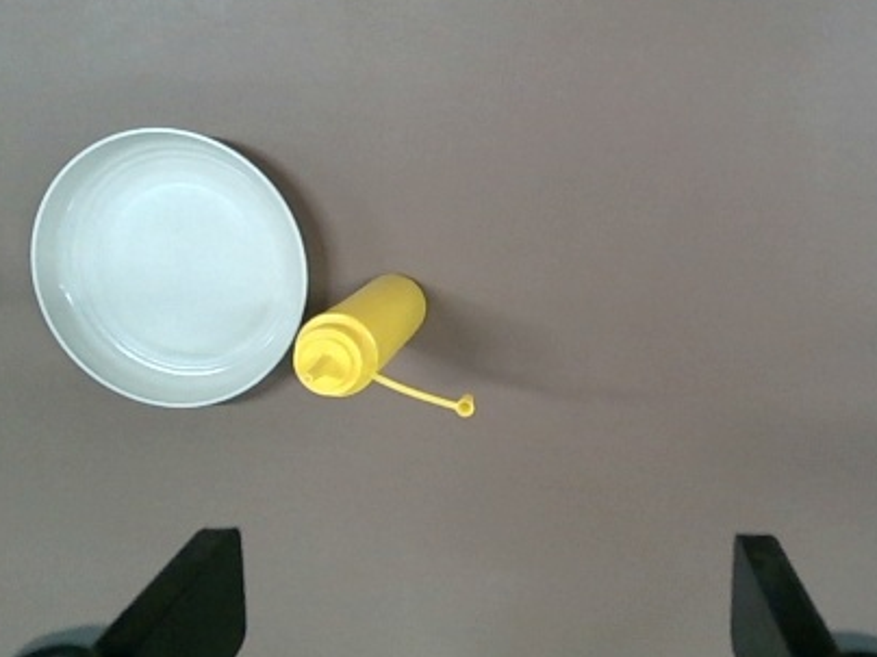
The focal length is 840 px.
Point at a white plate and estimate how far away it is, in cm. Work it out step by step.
Pixel: (170, 272)
Endpoints: (66, 165), (270, 369)
Size in the image = sqrt((270 - 66)**2 + (369 - 165)**2) = 288 px
True size ~ 19.8 cm
Depth = focal length * true size / size in the image = 840 * 19.8 / 288 = 57.8 cm
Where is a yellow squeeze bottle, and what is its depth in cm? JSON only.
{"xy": [344, 348], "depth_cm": 45.2}
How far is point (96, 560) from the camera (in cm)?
64.6
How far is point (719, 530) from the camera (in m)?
0.611
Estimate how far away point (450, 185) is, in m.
0.584
